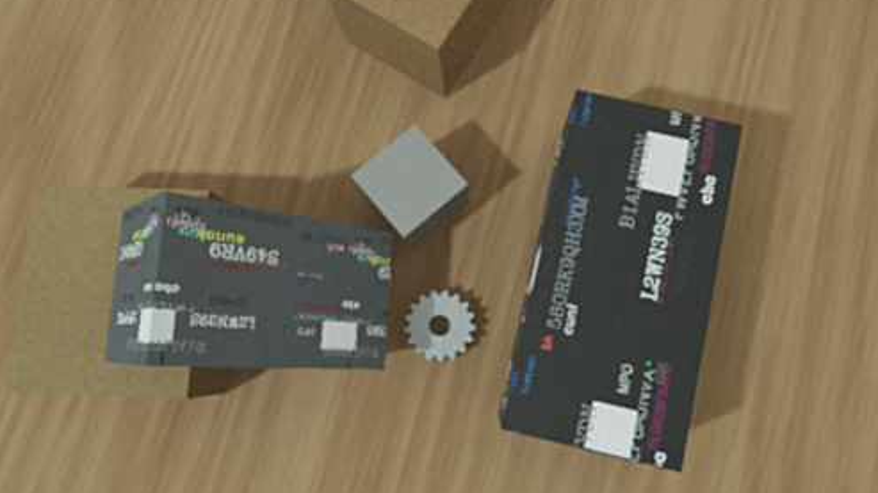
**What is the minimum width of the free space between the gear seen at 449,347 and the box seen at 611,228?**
1.8 cm

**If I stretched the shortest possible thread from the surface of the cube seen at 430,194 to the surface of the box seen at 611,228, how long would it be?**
3.5 cm

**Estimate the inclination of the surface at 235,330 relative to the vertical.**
47°

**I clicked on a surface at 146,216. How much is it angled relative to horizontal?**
47°

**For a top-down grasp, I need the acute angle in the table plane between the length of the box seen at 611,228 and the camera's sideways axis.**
76°

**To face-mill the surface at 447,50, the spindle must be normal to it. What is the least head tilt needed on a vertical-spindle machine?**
89°

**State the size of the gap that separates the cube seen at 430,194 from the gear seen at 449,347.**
2.2 cm

